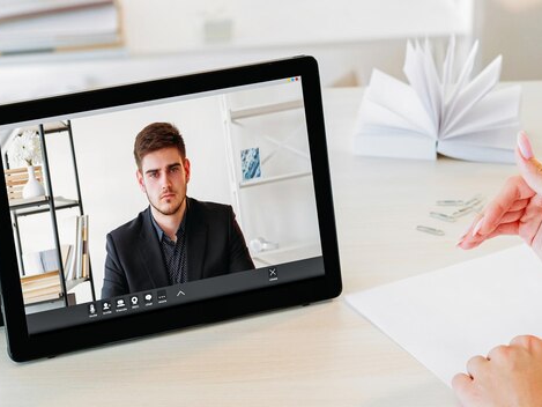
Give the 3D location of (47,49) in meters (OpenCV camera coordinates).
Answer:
(-0.65, -0.45, 2.78)

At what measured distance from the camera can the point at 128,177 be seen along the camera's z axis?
0.98m

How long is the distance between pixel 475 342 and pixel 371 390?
5.3 inches

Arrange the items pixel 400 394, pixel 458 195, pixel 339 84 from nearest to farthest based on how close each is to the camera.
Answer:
pixel 400 394 → pixel 458 195 → pixel 339 84

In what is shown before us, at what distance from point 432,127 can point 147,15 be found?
1672mm

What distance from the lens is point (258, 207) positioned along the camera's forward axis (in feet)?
3.35

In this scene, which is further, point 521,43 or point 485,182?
point 521,43

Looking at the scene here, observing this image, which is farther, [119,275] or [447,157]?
[447,157]

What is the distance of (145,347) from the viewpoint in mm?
1005

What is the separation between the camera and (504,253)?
1.16m

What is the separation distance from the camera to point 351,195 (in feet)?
4.40

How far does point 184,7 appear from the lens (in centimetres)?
292

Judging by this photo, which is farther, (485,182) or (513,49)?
(513,49)

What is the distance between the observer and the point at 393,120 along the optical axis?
57.4 inches

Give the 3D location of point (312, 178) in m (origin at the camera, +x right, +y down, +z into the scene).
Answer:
(0.05, -0.03, 1.05)

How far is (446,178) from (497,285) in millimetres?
325

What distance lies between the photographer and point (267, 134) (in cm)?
101

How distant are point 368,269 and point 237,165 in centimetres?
23

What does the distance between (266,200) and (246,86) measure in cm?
12

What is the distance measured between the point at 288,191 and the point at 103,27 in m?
1.85

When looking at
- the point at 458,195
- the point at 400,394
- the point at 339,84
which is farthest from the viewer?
the point at 339,84

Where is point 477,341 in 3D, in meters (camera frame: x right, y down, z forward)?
(0.21, 0.14, 0.98)

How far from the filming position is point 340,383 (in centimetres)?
93
